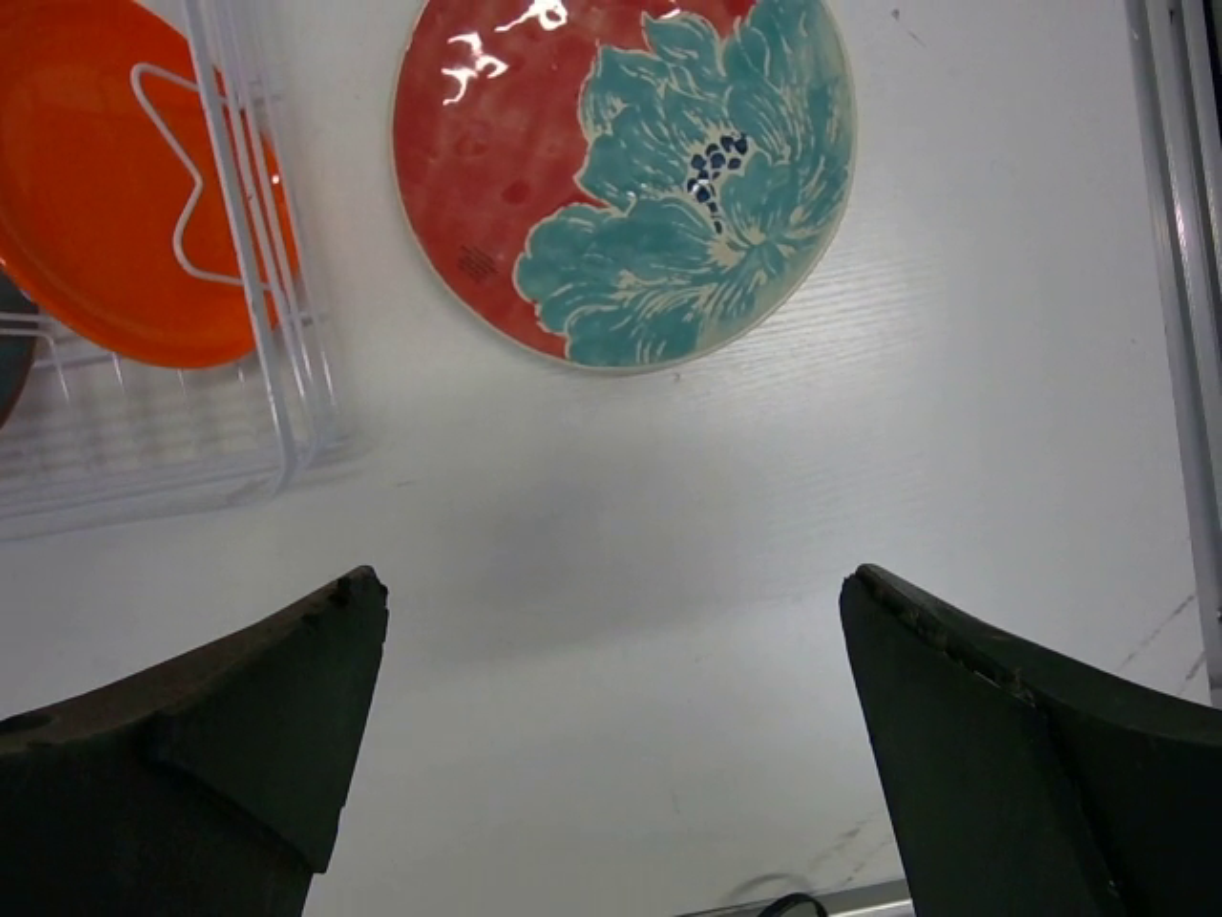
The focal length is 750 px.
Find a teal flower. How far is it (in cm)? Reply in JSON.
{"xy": [718, 161], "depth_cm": 34.8}
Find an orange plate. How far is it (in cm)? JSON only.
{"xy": [96, 190], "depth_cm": 28.2}
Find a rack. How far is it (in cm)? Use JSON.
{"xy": [111, 438], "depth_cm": 39.1}
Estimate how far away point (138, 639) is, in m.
0.41
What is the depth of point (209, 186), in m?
0.32
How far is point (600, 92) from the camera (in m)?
0.35
